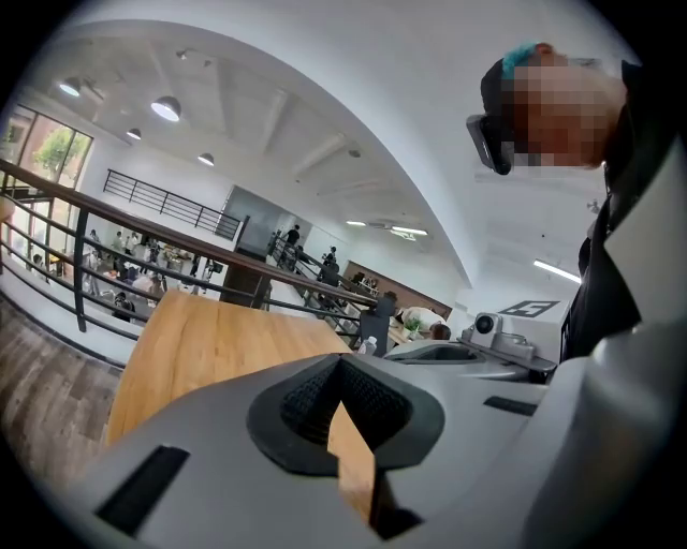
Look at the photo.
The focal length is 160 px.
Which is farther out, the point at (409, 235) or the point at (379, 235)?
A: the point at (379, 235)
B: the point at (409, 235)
A
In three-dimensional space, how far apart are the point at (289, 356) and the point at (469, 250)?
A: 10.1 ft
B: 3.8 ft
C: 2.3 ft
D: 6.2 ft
A
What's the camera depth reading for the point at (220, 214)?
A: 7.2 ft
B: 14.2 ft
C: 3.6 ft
B
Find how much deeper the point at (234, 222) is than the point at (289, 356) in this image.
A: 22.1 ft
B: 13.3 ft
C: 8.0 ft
B
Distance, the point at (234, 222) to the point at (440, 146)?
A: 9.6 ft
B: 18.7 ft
B
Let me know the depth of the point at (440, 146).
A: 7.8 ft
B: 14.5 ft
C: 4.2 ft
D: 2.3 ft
C
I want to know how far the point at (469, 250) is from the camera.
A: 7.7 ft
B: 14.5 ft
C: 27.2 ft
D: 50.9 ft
A
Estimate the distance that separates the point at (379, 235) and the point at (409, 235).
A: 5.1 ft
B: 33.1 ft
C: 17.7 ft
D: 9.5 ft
A
